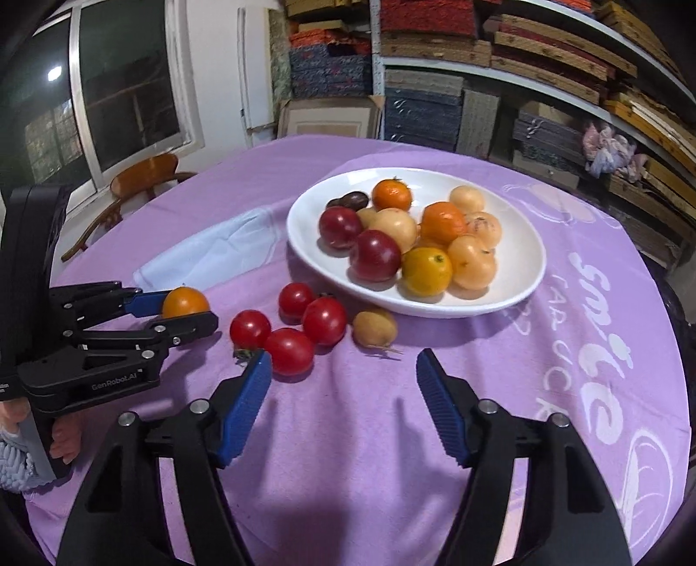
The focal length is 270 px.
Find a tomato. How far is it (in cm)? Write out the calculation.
Pixel: (304, 322)
Edge pixels: (309, 304), (342, 338)
Size in pixels = √((342 - 309)² + (338 - 304)²) = 47 px
Physical size ≈ 3.1 cm
Distance from the camera = focal length · physical size / size in pixels = 270 · 3.1 / 47 = 17.8 cm
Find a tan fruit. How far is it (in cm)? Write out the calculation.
Pixel: (373, 327)
Edge pixels: (352, 328), (397, 328)
Size in pixels = 397 - 352 = 45 px
Physical size ≈ 3.0 cm
Distance from the camera = focal length · physical size / size in pixels = 270 · 3.0 / 45 = 18.0 cm
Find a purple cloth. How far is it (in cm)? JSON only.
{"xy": [348, 435], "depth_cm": 13.8}
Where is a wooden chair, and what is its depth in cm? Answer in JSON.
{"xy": [144, 173], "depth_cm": 75.4}
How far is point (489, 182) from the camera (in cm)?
41.4
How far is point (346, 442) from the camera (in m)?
0.135
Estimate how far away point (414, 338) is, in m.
0.188
